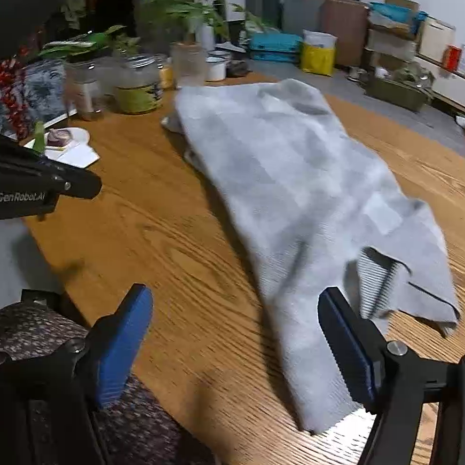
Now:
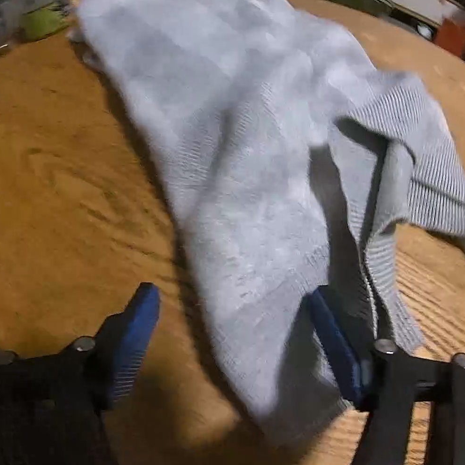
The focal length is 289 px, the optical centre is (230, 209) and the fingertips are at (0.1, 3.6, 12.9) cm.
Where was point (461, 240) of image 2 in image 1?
[439, 324]
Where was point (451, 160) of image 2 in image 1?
[441, 269]
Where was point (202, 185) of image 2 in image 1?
[283, 280]
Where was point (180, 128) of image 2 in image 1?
[269, 241]
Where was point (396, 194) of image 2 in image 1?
[392, 295]
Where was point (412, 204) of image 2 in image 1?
[405, 300]
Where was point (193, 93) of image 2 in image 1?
[277, 217]
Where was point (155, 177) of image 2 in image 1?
[251, 270]
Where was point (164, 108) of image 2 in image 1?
[257, 223]
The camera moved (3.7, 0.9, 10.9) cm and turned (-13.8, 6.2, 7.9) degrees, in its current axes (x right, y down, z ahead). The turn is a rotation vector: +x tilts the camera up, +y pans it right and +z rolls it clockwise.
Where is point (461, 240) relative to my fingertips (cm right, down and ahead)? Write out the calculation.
In image 1: (439, 324)
Lens distortion: too large to triangulate
Depth by eye: about 16.4 cm
Right of the camera: about 17.3 cm
Down from the camera: about 2.3 cm
Offset = (right, down, depth) - fingertips = (17.3, 2.3, 16.4) - (0.1, 3.6, 12.9) = (17.2, -1.3, 3.5) cm
Between the fingers? no
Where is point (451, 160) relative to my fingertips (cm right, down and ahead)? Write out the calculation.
In image 1: (441, 269)
Lens distortion: too large to triangulate
Depth by eye: about 17.4 cm
Right of the camera: about 17.2 cm
Down from the camera: about -3.8 cm
Offset = (right, down, depth) - fingertips = (17.2, -3.8, 17.4) - (0.1, 3.6, 12.9) = (17.1, -7.4, 4.5) cm
Between the fingers? no
